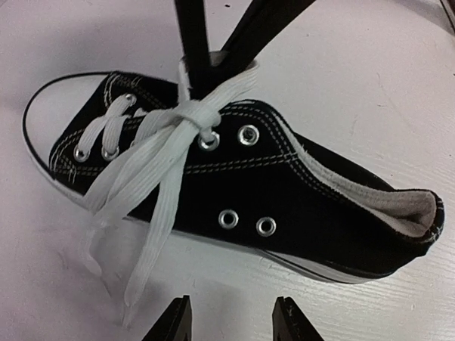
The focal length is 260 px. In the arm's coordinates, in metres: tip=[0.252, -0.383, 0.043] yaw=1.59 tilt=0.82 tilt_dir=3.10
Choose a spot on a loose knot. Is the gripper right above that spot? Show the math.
Loose knot: pixel (198, 116)
Spot straight below the gripper: (231, 297)
Gap right in the picture ≈ -0.015 m
Gap up in the picture ≈ 0.070 m
Picture right, in the arm's axes = (cos(yaw), sin(yaw)) = (cos(1.59), sin(1.59)) = (-0.019, 1.000)
Picture up, in the arm's axes = (-sin(yaw), cos(yaw)) = (-1.000, -0.019)
Move = gap right · picture right + gap up · picture up = -0.015 · (-0.019, 1.000) + 0.070 · (-1.000, -0.019) = (-0.070, -0.016) m
Goal = tip + move = (0.252, -0.383) + (-0.070, -0.016) = (0.182, -0.399) m
Distance to move = √((-0.070)² + (-0.016)²) = 0.072 m
Lined up (within 0.02 m)? 0.072 ≥ 0.02, so no
